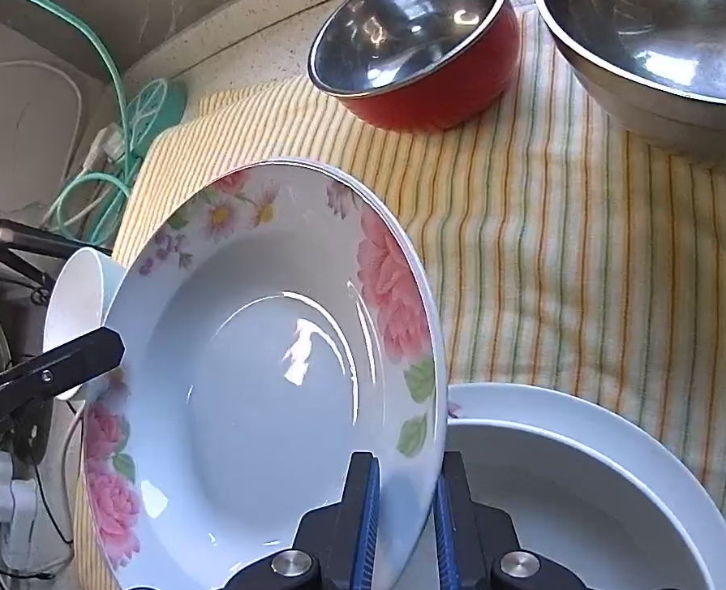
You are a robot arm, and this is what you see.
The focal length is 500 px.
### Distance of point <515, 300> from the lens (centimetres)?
About 20.3 centimetres from the camera.

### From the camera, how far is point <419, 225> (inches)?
Roughly 9.2 inches from the viewpoint.

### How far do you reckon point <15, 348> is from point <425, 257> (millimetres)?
approx 649 millimetres

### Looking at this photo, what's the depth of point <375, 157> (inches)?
10.7 inches or so.

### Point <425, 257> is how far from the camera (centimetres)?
It's 23.0 centimetres away.

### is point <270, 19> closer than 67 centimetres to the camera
yes

